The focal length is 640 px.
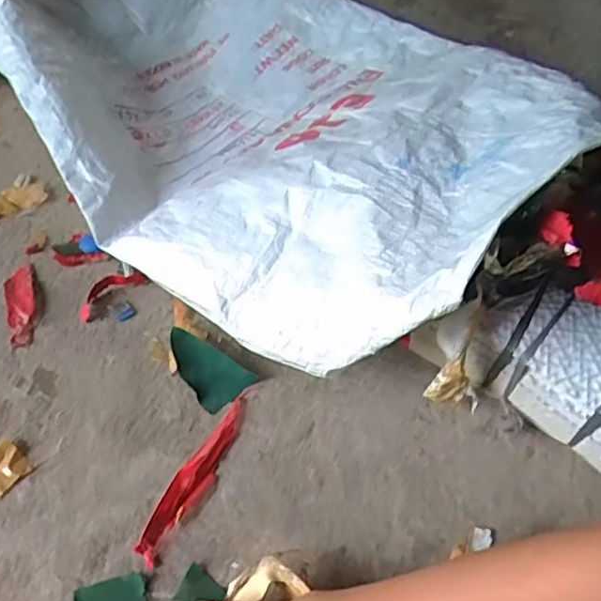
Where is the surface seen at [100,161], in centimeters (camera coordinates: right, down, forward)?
(-22.0, -15.2, 69.4)

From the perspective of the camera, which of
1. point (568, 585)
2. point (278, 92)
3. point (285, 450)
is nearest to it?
point (568, 585)

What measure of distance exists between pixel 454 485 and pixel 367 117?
366 mm

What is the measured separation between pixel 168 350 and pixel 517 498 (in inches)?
13.95

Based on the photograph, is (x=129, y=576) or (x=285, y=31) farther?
(x=285, y=31)

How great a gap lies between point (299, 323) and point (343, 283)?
0.170 feet

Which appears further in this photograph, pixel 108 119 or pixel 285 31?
pixel 285 31

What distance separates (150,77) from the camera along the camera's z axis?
0.88 m

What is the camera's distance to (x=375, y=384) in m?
0.63

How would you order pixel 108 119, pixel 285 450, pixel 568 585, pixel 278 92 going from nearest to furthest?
pixel 568 585, pixel 285 450, pixel 108 119, pixel 278 92

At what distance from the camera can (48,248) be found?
0.68 m

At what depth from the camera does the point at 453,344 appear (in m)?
0.55

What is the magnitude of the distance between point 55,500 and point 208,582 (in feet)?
0.48

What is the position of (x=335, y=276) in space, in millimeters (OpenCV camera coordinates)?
(28, -19, 522)

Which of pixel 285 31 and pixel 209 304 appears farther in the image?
pixel 285 31

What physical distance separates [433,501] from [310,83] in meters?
0.55

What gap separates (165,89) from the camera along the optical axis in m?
0.86

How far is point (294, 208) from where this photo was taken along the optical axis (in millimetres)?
573

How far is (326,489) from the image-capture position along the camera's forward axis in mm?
558

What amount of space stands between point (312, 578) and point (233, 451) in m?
0.13

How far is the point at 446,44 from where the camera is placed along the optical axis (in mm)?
801

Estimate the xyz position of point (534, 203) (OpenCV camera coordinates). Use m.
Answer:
(0.160, -0.066, 0.449)

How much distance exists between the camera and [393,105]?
64.9 cm
